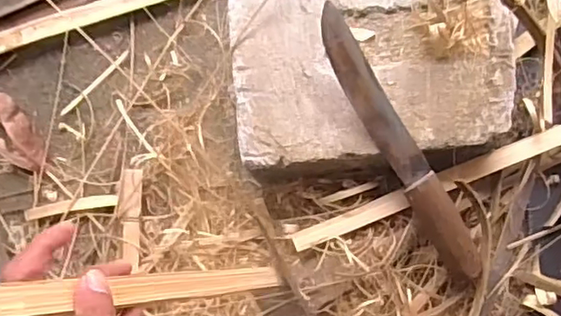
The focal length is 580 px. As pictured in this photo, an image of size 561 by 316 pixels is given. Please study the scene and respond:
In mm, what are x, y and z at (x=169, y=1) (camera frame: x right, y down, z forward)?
(-123, -177, 709)

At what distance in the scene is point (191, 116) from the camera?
2.246 ft

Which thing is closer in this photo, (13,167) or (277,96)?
(277,96)

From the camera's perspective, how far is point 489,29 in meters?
0.580

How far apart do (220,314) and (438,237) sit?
247 mm

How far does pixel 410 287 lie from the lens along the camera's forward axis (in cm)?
59.9

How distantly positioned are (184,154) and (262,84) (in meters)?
0.137

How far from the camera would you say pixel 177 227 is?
64.8cm

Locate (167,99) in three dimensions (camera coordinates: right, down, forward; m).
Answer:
(-0.125, -0.064, 0.690)

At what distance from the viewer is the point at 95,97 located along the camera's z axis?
2.302ft

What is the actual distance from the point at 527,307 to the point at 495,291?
40mm

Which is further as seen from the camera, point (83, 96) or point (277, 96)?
point (83, 96)

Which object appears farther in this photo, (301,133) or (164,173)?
(164,173)

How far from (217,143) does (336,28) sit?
0.692 ft

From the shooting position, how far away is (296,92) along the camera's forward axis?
0.588 m

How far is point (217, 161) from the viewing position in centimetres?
67.7

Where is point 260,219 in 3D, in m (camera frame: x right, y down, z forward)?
(-0.021, 0.069, 0.650)

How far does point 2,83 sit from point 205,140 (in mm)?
230

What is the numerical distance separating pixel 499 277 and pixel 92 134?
48.0 cm

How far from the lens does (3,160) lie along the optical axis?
677 millimetres

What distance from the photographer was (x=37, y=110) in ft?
2.288
